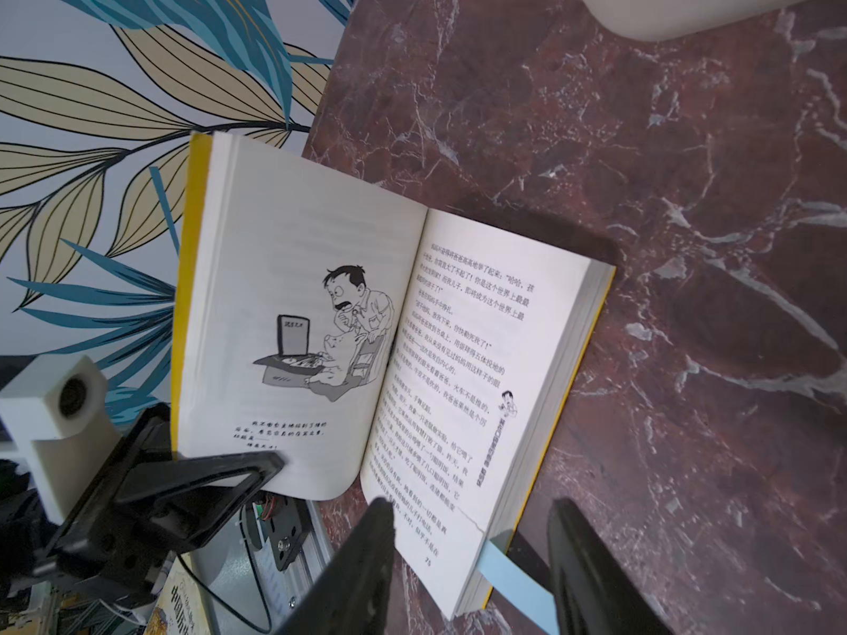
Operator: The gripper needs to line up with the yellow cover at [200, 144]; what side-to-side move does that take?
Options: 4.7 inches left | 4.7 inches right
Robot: 4.7 inches left
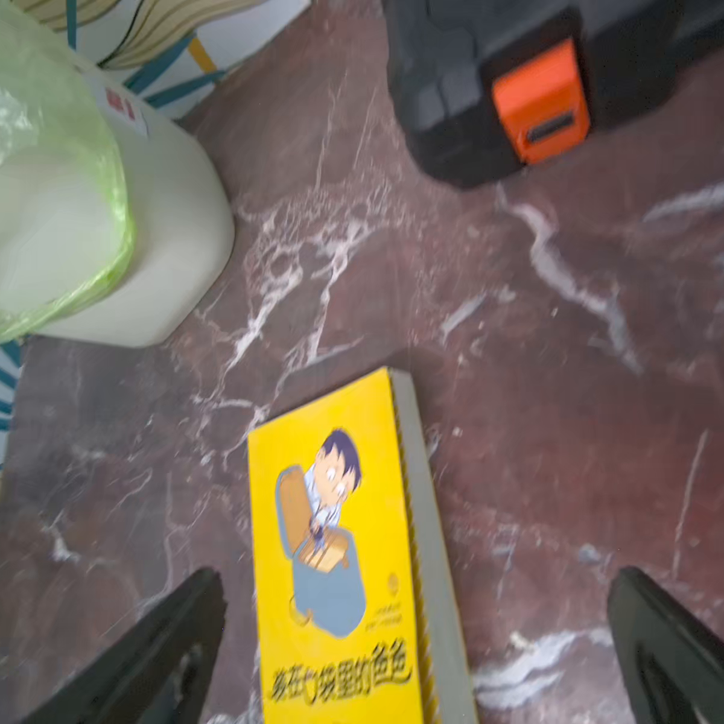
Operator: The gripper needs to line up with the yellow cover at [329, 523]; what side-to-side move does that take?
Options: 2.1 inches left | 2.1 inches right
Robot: 2.1 inches left
